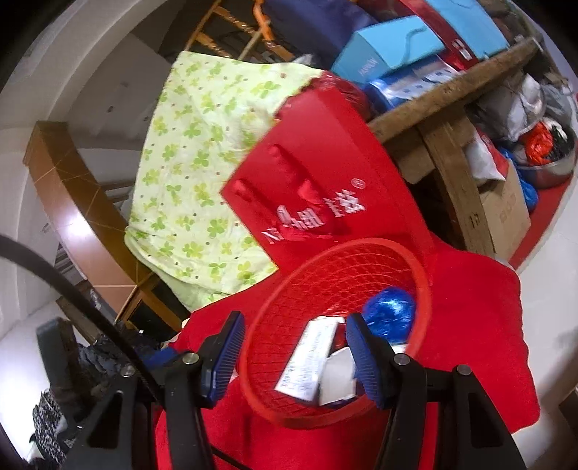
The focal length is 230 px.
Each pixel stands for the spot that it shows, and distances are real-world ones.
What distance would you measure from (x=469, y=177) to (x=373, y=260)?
1.230 ft

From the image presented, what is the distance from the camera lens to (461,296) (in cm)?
24.8

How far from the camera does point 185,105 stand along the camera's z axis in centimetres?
105.7

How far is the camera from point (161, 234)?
3.942ft

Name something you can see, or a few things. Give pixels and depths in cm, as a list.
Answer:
- white box [307,359]: 22.4 cm
- basket [289,327]: 32.0 cm

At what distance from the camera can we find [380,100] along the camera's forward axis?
0.40 meters

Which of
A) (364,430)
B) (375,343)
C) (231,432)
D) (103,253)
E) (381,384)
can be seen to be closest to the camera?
(381,384)

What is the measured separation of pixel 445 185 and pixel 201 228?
1145 millimetres

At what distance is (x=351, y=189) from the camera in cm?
29.2

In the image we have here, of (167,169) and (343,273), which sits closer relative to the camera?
(343,273)

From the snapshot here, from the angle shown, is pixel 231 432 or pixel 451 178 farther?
pixel 451 178

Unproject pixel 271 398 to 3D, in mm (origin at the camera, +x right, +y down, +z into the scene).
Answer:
(-20, 179, 200)

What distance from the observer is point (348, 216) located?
0.32 m

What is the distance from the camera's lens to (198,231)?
3.893 feet

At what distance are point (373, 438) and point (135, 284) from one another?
4.525 feet

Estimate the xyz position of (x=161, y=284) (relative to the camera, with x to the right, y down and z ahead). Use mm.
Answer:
(-834, 303, 1272)

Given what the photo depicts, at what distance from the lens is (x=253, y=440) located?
258 millimetres

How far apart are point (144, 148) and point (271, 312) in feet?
4.50
